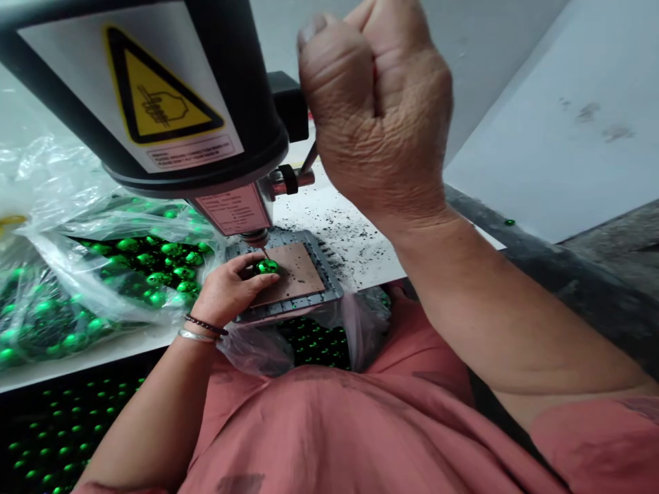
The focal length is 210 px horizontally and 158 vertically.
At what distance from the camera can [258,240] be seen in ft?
0.65

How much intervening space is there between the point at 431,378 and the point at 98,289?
512mm

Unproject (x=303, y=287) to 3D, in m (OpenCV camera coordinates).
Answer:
(-0.038, 0.077, 0.303)

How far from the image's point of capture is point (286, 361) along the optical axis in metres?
0.39

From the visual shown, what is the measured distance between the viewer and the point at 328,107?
8.2cm

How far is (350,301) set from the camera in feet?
1.11

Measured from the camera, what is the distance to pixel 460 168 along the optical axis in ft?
4.57

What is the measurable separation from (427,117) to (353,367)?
18.68 inches

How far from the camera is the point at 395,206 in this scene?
0.378 ft

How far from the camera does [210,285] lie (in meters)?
0.23

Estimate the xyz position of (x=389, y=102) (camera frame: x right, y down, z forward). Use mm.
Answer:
(22, -73, 88)

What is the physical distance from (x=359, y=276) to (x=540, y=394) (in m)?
0.22

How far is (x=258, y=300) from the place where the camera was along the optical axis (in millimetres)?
290

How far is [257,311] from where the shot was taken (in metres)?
0.29

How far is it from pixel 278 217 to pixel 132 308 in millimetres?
300

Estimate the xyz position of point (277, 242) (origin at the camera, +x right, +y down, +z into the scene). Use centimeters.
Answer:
(-9.1, -0.9, 36.0)

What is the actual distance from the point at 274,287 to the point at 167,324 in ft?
0.48
